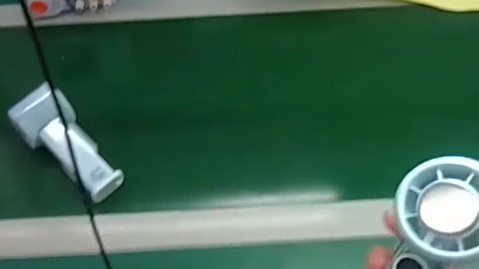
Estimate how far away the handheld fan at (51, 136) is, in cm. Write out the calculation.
Endpoints: (26, 95), (105, 199)
Actual size ≈ 14.3 cm
Apparent size = √((105 - 26)² + (199 - 95)²) = 131 px
Focal length ≈ 480 px
Depth = focal length × actual size / apparent size = 480 × 14.3 / 131 = 52.4 cm
